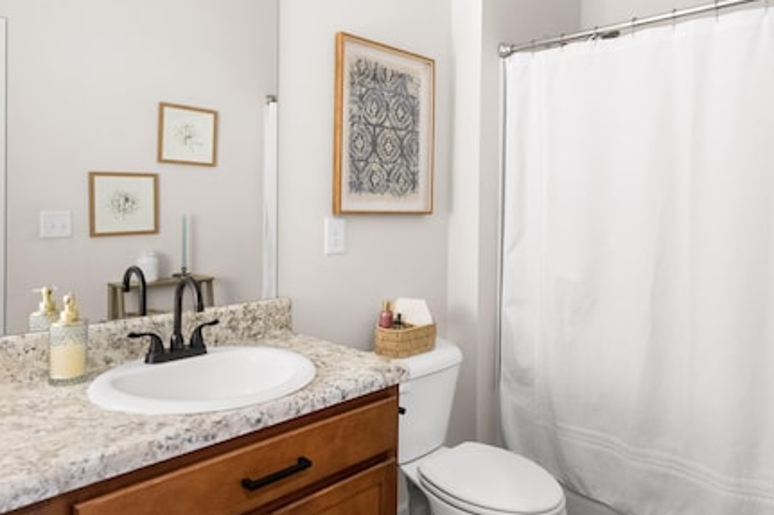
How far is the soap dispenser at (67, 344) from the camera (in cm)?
123.2
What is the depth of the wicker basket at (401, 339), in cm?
188.2
